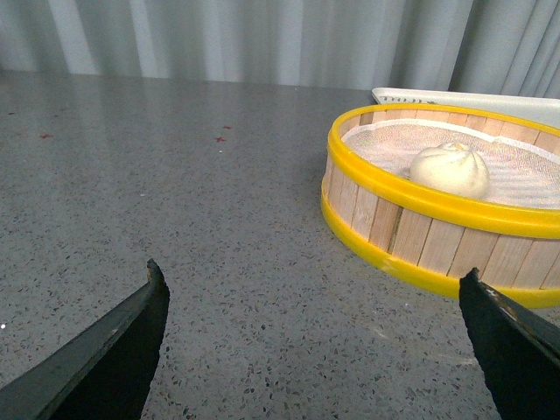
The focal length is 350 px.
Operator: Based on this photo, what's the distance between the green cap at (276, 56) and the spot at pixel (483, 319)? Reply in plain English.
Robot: I can't see the green cap here.
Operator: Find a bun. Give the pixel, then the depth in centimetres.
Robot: (450, 170), 25.3 cm
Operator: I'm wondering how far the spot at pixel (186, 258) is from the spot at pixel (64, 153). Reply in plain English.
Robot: They're about 24.2 cm apart.
